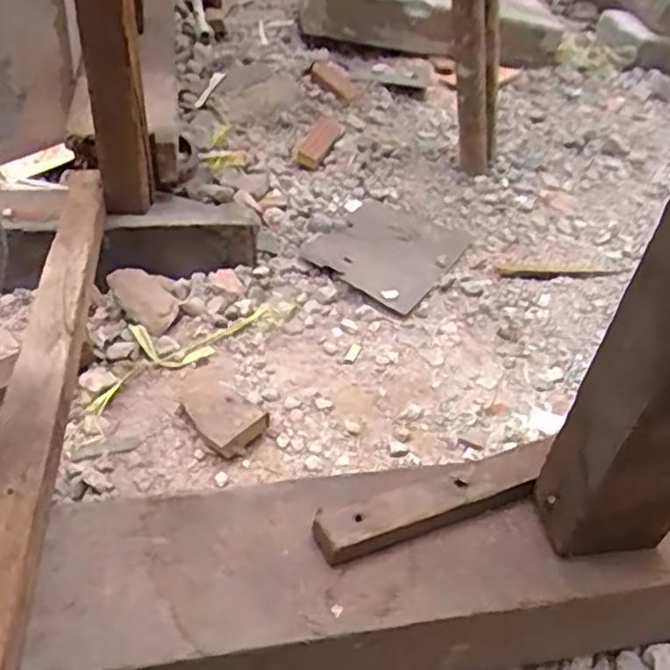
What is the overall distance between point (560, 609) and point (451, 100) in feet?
3.304

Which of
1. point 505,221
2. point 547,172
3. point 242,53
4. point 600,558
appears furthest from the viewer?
point 242,53

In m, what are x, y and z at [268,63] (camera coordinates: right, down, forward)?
(-0.125, -0.512, 1.300)

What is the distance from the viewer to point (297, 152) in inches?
41.65

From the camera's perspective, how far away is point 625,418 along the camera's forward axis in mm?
369

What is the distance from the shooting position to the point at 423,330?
794mm

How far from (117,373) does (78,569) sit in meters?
0.320

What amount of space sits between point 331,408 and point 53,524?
0.990 ft

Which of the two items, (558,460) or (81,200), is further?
(81,200)

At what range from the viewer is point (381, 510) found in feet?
1.417

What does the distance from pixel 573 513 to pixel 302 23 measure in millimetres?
1337

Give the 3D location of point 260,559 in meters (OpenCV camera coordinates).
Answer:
(-0.046, 0.139, 0.426)

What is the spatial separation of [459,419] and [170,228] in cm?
39.2

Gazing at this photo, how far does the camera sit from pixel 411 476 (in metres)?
0.474

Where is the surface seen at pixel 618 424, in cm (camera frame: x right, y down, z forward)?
(15.4, 4.9, 37.5)

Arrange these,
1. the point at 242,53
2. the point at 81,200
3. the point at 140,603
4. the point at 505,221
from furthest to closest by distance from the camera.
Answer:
the point at 242,53 → the point at 505,221 → the point at 81,200 → the point at 140,603

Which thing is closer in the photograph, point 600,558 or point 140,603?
point 140,603

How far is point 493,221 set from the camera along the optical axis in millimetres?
980

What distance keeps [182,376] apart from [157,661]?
36.1 centimetres

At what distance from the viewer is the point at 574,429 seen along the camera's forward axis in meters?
0.427

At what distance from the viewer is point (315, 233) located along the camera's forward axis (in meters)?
0.906

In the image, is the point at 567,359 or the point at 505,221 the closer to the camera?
the point at 567,359

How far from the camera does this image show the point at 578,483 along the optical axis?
0.418 m
